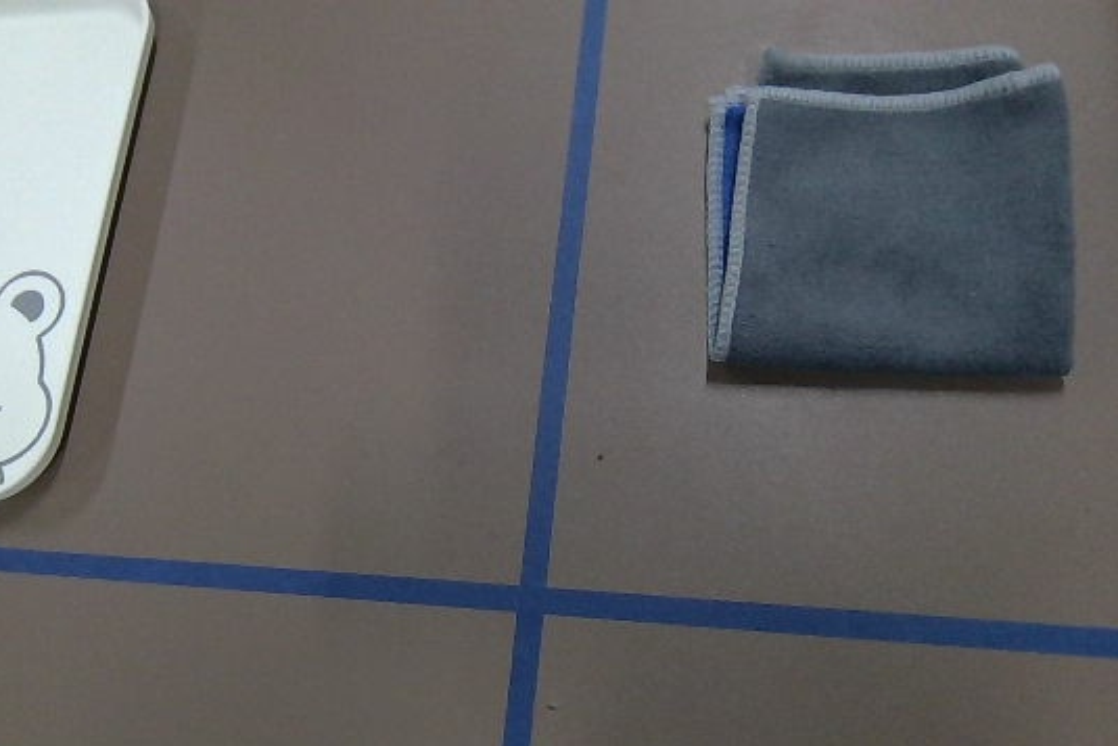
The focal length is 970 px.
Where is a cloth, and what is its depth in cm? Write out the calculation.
Location: (889, 193)
Opposite edges: (707, 212), (1070, 212)
Size in pixels = 1070 - 707 = 363 px
Actual size ≈ 13.0 cm
Distance from the camera = focal length · actual size / size in pixels = 970 · 13.0 / 363 = 34.7 cm
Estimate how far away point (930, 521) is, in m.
0.34
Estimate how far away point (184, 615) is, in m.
0.38
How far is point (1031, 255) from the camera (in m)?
0.35
